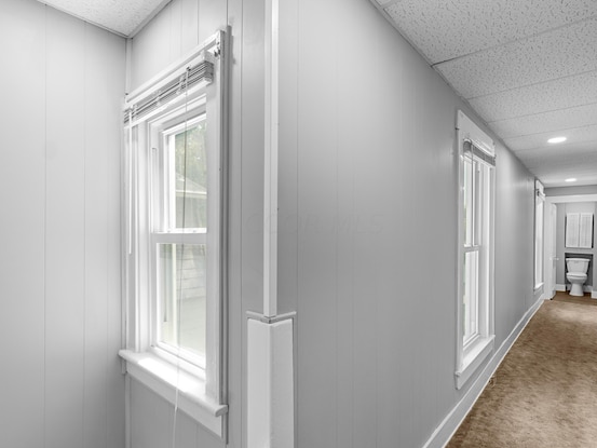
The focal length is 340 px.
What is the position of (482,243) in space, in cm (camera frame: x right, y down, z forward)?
(173, 18, 314)

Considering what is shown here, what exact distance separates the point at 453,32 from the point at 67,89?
6.21 feet

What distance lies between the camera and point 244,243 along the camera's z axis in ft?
3.87

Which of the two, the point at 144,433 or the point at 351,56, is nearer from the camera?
the point at 351,56

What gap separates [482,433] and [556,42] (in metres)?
2.48

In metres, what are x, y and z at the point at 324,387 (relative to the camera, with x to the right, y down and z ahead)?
(0.10, 0.60, 1.26)

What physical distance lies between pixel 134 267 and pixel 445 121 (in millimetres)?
2049

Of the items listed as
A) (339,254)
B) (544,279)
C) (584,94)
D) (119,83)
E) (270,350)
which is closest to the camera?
(270,350)

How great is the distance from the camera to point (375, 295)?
5.00ft

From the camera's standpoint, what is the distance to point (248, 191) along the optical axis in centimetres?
116

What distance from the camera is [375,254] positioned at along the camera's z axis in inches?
60.0

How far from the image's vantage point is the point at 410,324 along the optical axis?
1.79 m

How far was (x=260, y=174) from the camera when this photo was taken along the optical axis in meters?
1.11

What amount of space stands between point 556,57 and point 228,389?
240 cm

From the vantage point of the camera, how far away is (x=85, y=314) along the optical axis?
1.72 m

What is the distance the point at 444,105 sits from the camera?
2.18 m

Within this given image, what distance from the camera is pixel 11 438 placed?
4.92ft

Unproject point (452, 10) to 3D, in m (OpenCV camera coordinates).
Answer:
(0.70, -0.97, 1.51)

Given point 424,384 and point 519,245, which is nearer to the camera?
point 424,384

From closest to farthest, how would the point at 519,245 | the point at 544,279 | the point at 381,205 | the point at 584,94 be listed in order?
1. the point at 381,205
2. the point at 584,94
3. the point at 519,245
4. the point at 544,279

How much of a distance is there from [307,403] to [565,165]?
5.48 metres

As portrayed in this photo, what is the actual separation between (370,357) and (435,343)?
788 mm
